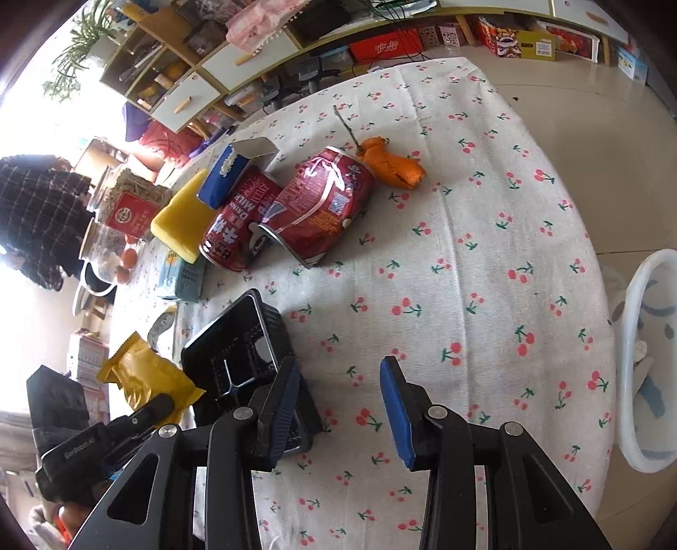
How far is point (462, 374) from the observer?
0.135m

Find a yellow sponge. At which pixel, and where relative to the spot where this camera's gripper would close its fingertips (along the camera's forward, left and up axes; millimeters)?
(182, 220), offset (75, 149, 109)

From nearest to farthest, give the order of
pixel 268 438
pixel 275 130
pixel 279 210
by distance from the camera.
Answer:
pixel 268 438, pixel 279 210, pixel 275 130

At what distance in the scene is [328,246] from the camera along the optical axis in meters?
0.175

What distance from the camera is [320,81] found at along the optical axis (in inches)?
28.79

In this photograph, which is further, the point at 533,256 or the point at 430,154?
the point at 430,154

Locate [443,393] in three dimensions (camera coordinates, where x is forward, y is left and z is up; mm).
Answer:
(137, -60, -56)

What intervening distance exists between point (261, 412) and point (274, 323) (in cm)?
10.2

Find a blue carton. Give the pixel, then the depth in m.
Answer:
[228,178], 0.175 m

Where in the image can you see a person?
(33, 220)

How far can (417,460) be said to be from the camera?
0.062 m

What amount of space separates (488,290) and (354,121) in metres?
0.205

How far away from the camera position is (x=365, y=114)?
0.215 meters

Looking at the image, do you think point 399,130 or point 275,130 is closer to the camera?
point 399,130

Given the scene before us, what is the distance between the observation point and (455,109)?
175mm

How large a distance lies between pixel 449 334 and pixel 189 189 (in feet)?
0.844

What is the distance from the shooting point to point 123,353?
18.8cm

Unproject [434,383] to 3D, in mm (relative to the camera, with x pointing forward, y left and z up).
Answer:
(140, -55, -51)

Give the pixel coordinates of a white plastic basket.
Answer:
[643, 360]

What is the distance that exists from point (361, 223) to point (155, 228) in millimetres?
190

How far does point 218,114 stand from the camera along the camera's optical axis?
946mm
